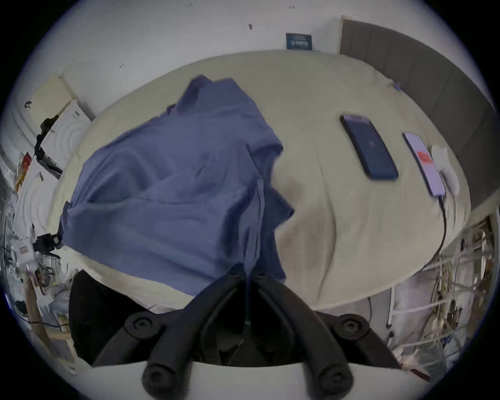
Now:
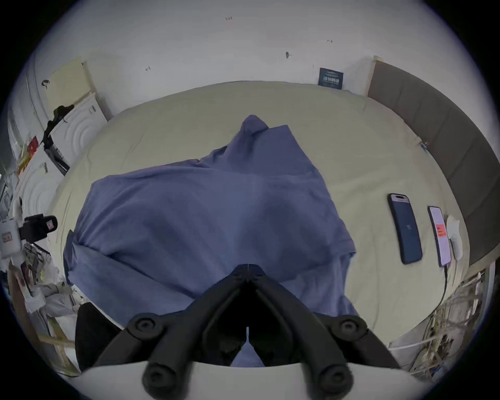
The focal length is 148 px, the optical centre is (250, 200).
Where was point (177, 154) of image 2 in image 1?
[144, 121]
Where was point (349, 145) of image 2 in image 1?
[297, 83]
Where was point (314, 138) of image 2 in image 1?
[260, 83]
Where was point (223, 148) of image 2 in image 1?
[175, 103]
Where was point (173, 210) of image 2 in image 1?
[133, 154]
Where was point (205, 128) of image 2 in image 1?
[168, 98]
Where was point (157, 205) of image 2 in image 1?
[124, 155]
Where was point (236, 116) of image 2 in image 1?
hidden
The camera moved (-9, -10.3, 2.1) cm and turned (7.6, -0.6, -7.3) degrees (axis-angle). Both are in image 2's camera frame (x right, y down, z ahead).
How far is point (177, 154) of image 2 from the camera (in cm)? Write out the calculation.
Same point in image 1: (144, 121)
Lens distortion: too large to triangulate
Estimated depth ≈ 31.8 cm
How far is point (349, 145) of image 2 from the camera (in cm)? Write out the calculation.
Same point in image 1: (297, 83)
Lens distortion: too large to triangulate
Estimated depth ≈ 30.2 cm
